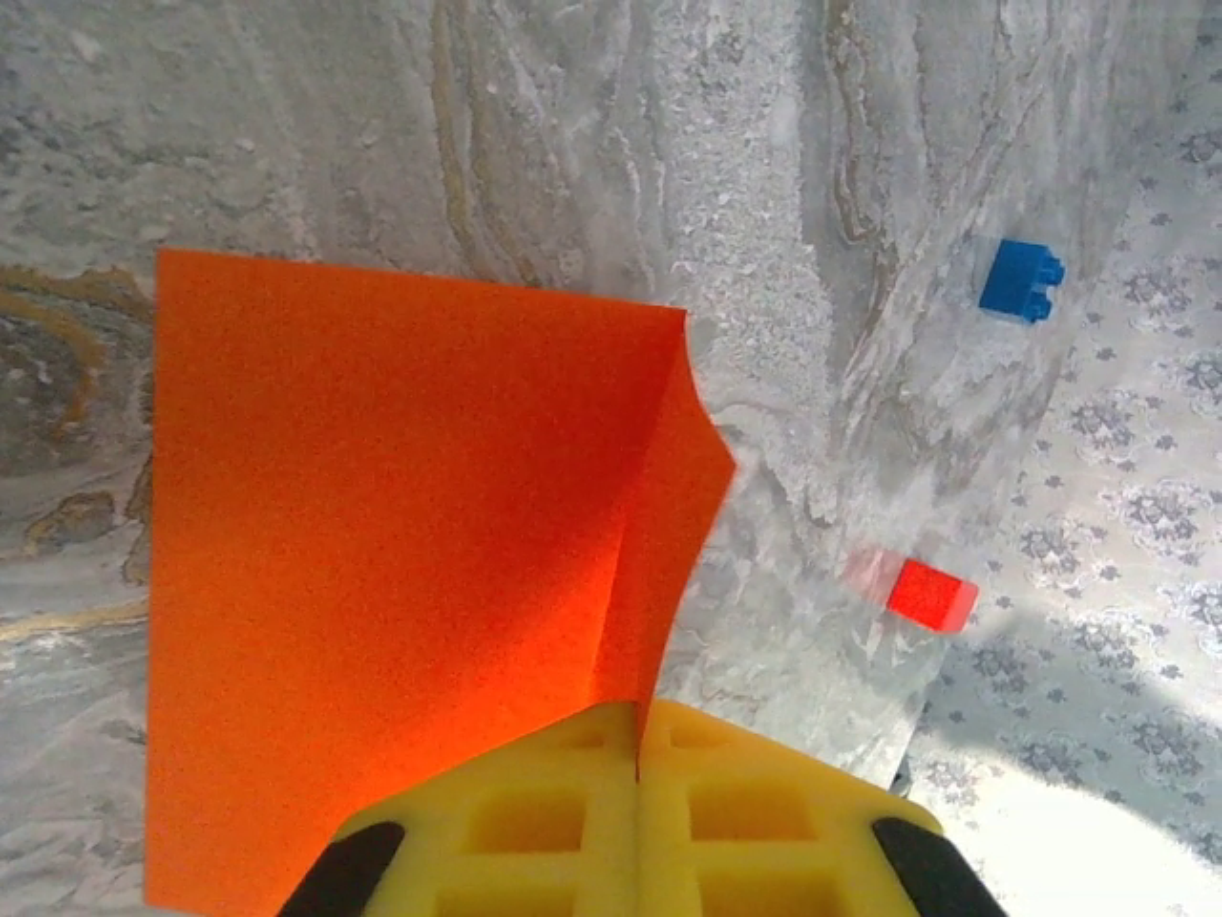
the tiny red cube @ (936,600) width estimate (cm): 2.8
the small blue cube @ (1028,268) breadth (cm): 2.6
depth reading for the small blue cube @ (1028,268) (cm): 33.0
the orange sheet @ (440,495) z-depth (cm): 12.5
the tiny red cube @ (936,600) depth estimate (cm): 38.7
